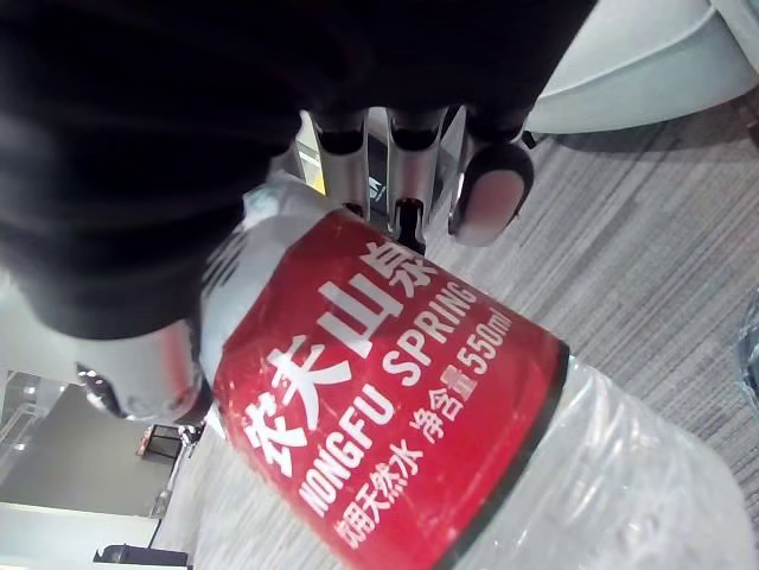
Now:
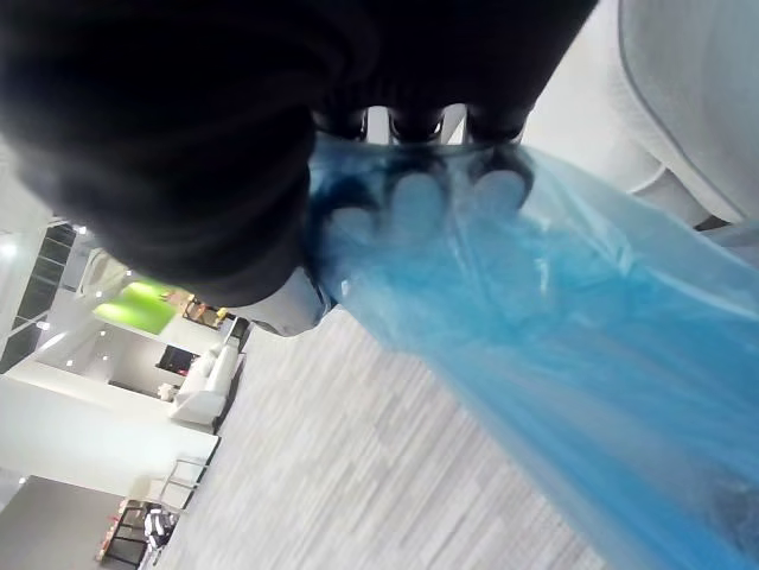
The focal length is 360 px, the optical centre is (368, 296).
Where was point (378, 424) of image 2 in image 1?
hidden
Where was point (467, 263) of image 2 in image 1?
moved
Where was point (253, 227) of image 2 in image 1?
on the gripper
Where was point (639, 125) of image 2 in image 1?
out of view
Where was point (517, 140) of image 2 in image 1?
on the gripper
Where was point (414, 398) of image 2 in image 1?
hidden
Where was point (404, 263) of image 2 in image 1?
moved
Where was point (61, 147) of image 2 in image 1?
on the gripper
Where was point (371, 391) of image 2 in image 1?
hidden
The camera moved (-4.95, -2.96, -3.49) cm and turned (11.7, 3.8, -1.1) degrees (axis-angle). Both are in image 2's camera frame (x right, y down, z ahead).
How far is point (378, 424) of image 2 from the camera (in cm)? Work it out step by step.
In image 1: hidden, so can't triangulate
Depth by eye: about 142.0 cm
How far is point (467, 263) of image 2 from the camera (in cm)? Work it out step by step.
In image 1: it moved, so can't triangulate
Depth by eye: about 11.9 cm
